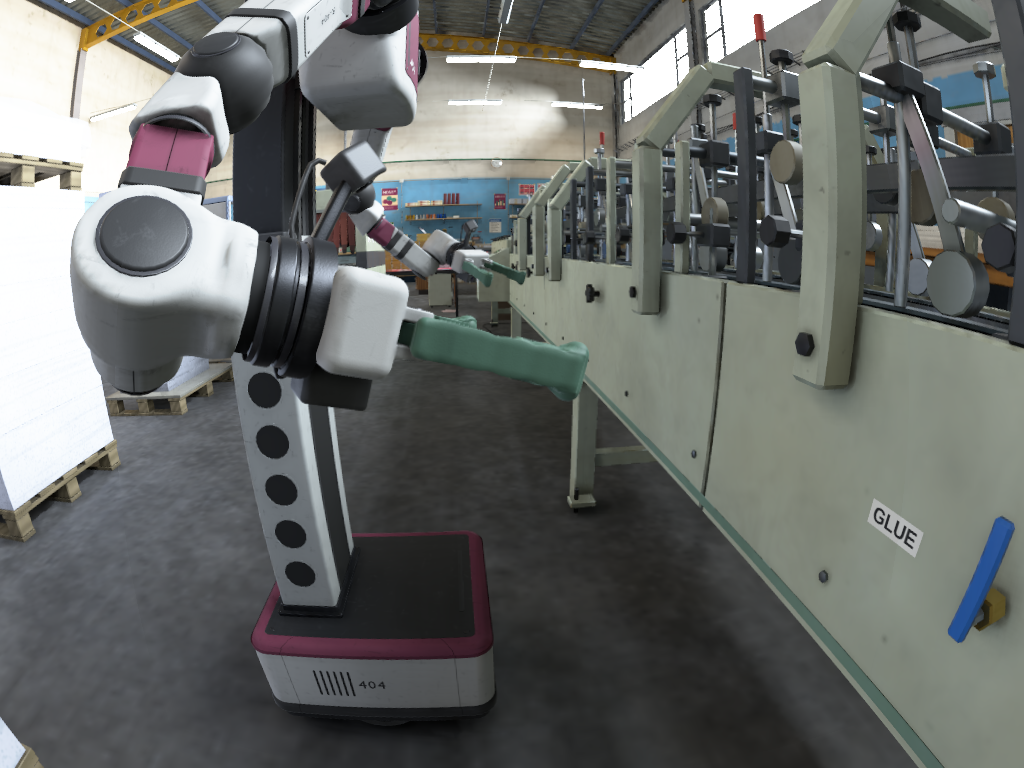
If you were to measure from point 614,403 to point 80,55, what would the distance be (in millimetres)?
12139

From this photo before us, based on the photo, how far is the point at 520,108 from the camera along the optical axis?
12.081 metres

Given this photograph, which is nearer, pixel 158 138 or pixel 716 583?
pixel 158 138

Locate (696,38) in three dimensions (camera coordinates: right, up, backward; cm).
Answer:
(339.9, 636.5, -737.1)

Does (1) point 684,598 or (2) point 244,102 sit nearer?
(2) point 244,102

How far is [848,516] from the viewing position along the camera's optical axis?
413mm

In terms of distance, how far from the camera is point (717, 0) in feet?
21.585

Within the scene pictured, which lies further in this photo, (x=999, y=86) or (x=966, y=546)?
(x=999, y=86)

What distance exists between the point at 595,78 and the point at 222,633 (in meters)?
14.552

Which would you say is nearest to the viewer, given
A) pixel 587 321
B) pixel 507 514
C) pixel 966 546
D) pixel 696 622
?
pixel 966 546

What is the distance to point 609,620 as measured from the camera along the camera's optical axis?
110.1cm

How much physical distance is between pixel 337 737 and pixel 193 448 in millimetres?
1827

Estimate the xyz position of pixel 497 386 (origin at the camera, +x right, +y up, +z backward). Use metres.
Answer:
(-0.089, -0.015, -3.109)

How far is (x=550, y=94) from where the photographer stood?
1204.6 centimetres

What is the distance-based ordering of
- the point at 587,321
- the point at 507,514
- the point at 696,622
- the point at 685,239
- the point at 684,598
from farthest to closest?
1. the point at 507,514
2. the point at 587,321
3. the point at 684,598
4. the point at 696,622
5. the point at 685,239

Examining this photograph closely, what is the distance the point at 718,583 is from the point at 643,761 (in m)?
0.607

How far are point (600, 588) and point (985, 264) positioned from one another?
155.8cm

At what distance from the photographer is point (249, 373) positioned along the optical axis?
2.180 ft

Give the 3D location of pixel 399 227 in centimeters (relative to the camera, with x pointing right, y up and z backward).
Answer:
(-295.0, 410.4, -1260.7)

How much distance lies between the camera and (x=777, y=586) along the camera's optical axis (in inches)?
20.76

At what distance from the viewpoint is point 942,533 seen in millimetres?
290

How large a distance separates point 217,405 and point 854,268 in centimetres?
317.7

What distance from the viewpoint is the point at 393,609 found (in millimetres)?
812
